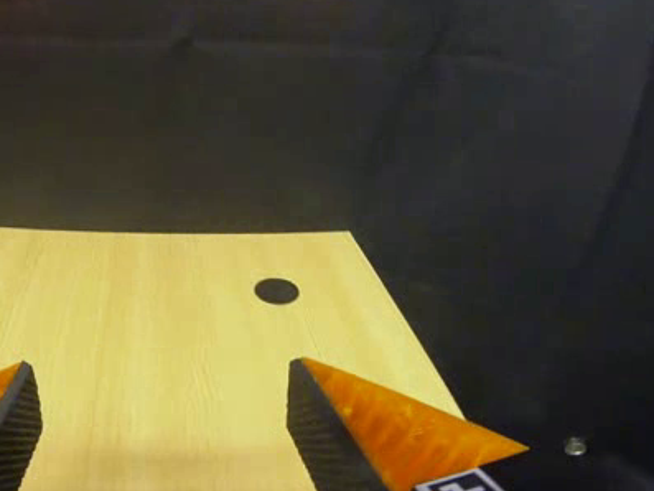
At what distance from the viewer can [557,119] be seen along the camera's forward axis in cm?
68.1

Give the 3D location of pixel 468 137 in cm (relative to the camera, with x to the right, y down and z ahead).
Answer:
(20.6, -15.8, 72.2)

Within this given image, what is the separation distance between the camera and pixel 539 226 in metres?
0.764

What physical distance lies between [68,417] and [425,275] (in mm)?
601

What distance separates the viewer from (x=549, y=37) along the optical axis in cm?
65.0

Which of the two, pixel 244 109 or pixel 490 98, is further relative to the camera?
pixel 490 98

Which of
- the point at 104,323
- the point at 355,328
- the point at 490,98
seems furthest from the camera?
the point at 490,98

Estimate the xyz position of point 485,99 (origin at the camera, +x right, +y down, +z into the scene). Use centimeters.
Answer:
(22.8, -20.8, 68.9)

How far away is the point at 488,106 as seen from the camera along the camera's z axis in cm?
69.6

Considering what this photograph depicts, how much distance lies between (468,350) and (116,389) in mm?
635

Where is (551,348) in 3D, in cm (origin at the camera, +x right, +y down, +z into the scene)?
(37.7, 20.2, 80.6)

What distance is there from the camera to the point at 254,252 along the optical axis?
71.0 cm

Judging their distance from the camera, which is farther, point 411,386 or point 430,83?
point 430,83

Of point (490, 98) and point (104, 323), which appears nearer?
point (104, 323)

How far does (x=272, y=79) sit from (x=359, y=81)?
0.112m

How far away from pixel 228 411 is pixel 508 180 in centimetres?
53.9

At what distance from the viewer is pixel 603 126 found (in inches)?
25.72

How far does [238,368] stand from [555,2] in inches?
25.62

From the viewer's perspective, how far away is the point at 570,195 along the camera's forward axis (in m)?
0.719

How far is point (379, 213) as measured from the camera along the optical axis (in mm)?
784

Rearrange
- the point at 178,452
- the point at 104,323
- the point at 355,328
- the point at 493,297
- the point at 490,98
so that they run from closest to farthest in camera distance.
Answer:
1. the point at 178,452
2. the point at 104,323
3. the point at 355,328
4. the point at 490,98
5. the point at 493,297

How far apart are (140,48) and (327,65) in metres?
0.221

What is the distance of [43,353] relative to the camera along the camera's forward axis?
473 mm
